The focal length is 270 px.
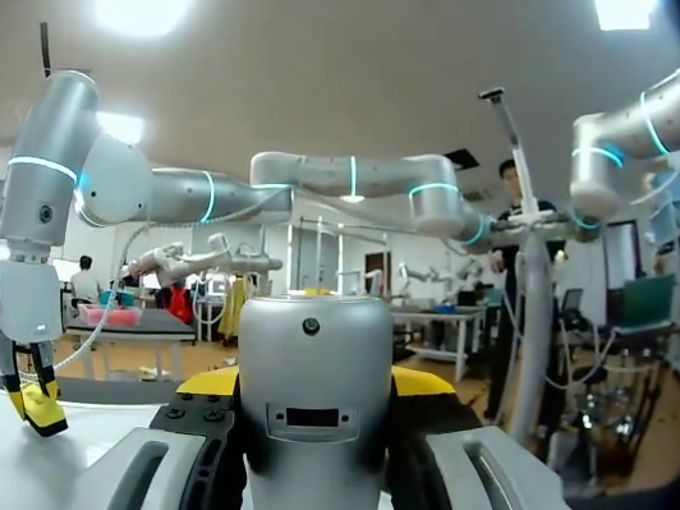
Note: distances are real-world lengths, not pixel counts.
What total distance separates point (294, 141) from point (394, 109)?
3.955 ft

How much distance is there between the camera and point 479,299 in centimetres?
350.6

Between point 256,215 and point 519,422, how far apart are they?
3.701ft

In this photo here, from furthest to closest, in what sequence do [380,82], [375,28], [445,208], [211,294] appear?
[211,294] → [380,82] → [375,28] → [445,208]

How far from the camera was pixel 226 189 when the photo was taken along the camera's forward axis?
0.47m

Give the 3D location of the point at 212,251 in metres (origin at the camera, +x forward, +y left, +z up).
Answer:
(1.378, 0.699, 0.021)

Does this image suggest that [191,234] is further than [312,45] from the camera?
Yes

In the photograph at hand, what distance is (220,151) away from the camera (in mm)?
2984

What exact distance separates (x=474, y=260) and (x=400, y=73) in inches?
99.28

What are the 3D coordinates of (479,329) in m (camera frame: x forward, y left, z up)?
(3.413, -2.018, -1.054)

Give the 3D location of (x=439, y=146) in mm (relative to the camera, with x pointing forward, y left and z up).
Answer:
(2831, -1170, 1256)

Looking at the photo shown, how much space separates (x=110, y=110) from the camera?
1.70 m

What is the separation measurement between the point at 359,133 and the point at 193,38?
194.5cm

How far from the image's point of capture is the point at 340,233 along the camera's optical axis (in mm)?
5094

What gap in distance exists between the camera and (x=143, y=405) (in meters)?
0.32

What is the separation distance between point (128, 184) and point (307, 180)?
40.6 centimetres

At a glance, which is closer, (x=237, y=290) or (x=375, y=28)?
(x=375, y=28)

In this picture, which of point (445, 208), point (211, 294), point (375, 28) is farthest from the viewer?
point (211, 294)

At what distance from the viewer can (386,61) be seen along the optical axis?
1.65m

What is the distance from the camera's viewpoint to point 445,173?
22.90 inches

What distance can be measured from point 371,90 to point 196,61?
1484 mm

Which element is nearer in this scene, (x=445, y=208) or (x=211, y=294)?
(x=445, y=208)

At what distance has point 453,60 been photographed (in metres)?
1.52
